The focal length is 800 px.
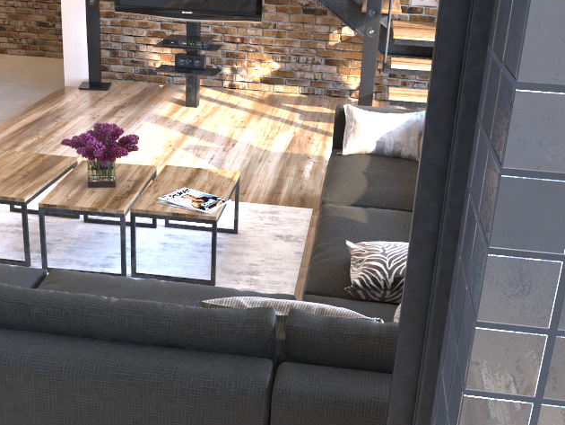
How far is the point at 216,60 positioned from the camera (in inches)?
293

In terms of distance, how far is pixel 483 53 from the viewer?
0.57 m

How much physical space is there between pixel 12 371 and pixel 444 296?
5.37 ft

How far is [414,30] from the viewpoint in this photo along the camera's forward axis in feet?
21.6

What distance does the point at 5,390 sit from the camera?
6.68 ft

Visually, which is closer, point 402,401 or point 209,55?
point 402,401

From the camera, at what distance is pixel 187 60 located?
6.54 meters

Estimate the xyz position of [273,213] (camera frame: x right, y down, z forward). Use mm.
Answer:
(-50, 5, 4586)

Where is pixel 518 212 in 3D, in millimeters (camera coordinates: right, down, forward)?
(138, 0, 469)

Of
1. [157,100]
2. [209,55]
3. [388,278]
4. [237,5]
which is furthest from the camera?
[209,55]

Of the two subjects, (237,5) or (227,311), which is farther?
(237,5)

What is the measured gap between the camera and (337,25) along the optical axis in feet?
23.6

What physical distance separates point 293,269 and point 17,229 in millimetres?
1488

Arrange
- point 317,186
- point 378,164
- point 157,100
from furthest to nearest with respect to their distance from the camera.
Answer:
1. point 157,100
2. point 317,186
3. point 378,164

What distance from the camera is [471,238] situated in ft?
1.81

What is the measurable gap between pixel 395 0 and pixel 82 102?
9.20ft

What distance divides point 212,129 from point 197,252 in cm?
231

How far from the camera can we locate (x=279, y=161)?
552 centimetres

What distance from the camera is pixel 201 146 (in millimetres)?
5759

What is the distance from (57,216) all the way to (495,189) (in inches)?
162

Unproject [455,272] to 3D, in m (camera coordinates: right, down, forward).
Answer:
(0.13, 0.05, 0.62)

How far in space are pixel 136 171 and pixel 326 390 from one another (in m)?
2.39

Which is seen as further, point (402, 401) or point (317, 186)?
point (317, 186)
